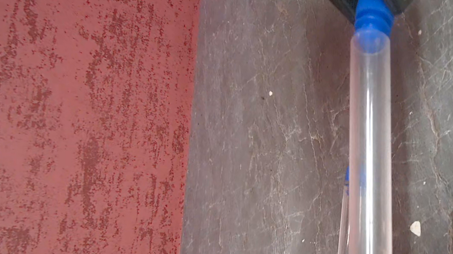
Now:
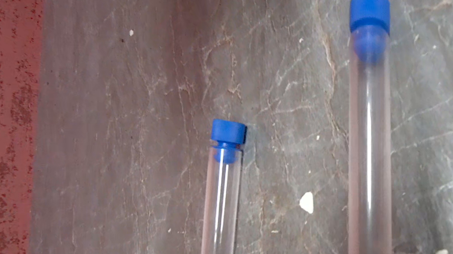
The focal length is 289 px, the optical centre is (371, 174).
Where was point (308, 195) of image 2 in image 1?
[417, 223]
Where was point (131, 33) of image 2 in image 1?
[270, 93]
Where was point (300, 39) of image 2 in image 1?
[410, 112]
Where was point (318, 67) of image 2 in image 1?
[424, 133]
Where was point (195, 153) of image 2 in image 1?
[324, 186]
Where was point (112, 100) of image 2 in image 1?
[254, 141]
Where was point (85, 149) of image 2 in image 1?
[230, 175]
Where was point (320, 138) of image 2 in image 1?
[426, 183]
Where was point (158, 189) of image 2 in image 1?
[294, 210]
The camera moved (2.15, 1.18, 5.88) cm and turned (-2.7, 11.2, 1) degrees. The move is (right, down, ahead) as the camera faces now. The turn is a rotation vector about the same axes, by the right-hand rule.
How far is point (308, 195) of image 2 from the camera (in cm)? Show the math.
In image 1: (417, 223)
Lens distortion: small
With the camera's turn undone = (417, 223) rotated by (2.7, -11.2, -1) degrees = (361, 208)
Shift in x = 361 - 308 = 53 px
Pixels from centre = 361 - 371 = -10 px
Depth = (focal length × move right - pixels from centre × move ahead) / shift = (289 × 2.15 - (-10) × 5.88) / 53 = (621.35 - (-58.8)) / 53 = 680.15 / 53 = 12.8 cm
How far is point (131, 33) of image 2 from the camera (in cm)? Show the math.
In image 1: (270, 93)
Lens distortion: small, but non-square pixels can throw off triangulation
Depth by eye ≈ 24.4 cm
